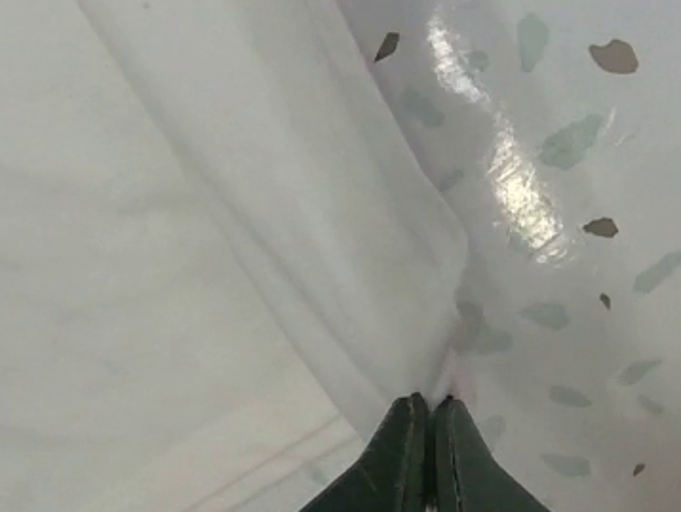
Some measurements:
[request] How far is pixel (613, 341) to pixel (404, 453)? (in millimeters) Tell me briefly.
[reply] My estimate is 142mm.
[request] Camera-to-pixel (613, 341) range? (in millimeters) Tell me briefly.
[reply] Around 228mm.
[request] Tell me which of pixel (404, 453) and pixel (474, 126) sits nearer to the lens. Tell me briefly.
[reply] The closer one is pixel (404, 453).
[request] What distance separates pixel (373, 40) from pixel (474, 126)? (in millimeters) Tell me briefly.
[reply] My estimate is 36mm.
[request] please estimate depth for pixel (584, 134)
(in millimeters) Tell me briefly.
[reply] Its depth is about 210mm.
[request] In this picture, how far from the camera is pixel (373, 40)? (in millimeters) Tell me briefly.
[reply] Looks like 206mm.
